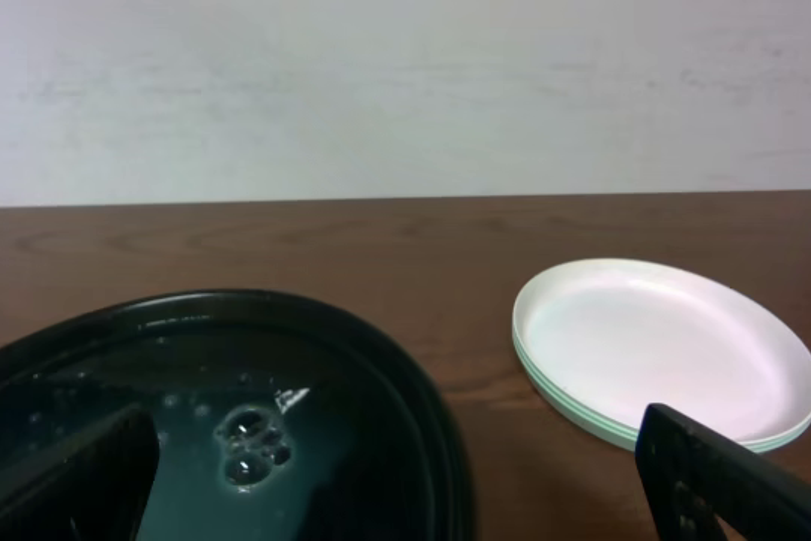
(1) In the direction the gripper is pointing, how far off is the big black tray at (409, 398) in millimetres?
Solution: 179
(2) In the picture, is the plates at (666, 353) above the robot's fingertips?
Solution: yes
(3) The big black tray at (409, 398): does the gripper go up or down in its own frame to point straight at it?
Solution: down
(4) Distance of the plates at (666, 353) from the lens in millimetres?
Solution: 347
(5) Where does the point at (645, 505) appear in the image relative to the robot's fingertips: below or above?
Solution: below
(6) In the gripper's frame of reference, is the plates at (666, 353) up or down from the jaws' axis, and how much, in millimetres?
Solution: down: 129
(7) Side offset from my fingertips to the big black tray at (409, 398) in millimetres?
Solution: right: 12
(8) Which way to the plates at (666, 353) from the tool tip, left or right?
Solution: right
